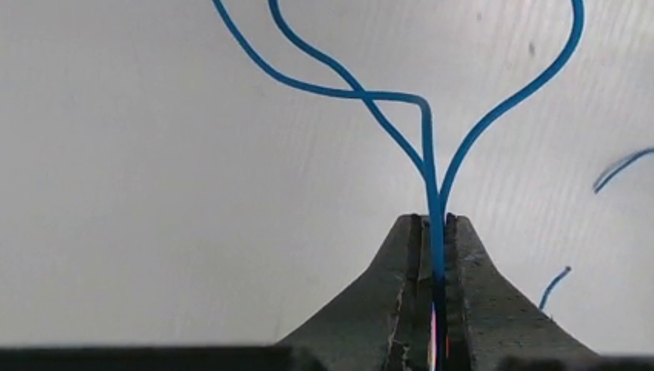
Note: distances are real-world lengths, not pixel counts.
> Measure the straight-line distance from pixel (279, 287) to pixel (10, 23).
Around 17.7 centimetres
> does pixel (560, 210) exceed 20 centimetres in distance from the camera
Write 1 for yes and 0 for no.
1
> Distance of pixel (130, 19) from the lens?
Around 31.7 centimetres
> what is distance between pixel (650, 264) and pixel (130, 19)
Around 28.4 centimetres
> Estimate the distance from the camera to pixel (211, 187).
Around 34.6 centimetres
> In this picture, how far from the camera is pixel (279, 287)?
Around 36.5 centimetres
